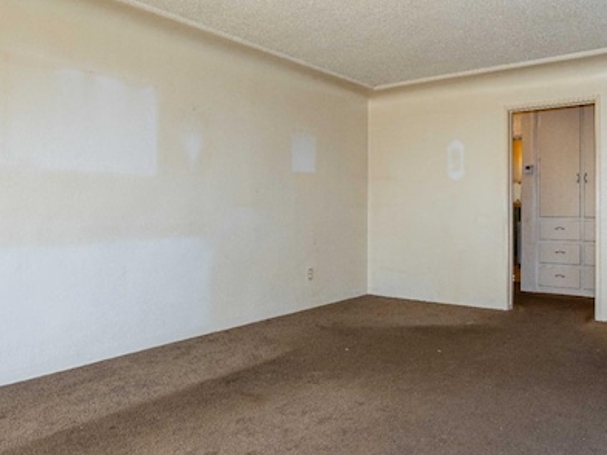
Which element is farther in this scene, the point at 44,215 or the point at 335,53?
the point at 335,53

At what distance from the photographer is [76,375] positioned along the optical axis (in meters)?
3.14

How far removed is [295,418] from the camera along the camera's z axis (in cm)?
235

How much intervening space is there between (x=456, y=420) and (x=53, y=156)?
276 centimetres

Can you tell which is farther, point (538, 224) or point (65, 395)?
point (538, 224)

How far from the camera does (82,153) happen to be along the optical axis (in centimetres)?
331

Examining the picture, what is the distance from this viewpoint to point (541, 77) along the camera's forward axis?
4.23 meters

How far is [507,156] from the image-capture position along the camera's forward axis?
14.9 feet

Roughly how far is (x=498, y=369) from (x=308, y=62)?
299 cm

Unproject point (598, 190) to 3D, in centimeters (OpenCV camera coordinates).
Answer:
(262, -33, 397)

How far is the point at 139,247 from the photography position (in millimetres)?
3614

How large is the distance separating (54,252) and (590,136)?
207 inches

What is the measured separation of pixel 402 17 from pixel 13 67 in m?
2.35

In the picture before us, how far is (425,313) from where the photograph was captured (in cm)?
454

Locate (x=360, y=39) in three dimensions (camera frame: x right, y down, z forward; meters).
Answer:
(0.45, -1.44, 3.66)

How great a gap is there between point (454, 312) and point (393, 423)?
257 cm

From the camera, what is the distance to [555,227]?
5.41 meters

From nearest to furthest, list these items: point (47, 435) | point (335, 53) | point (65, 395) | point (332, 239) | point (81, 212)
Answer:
point (47, 435) → point (65, 395) → point (81, 212) → point (335, 53) → point (332, 239)

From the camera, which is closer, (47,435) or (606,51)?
(47,435)

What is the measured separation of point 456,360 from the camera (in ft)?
10.2

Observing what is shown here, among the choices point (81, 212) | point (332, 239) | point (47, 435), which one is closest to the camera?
point (47, 435)

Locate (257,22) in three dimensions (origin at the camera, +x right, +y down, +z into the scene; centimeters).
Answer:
(-30, -143, 345)

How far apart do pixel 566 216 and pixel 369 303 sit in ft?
8.39
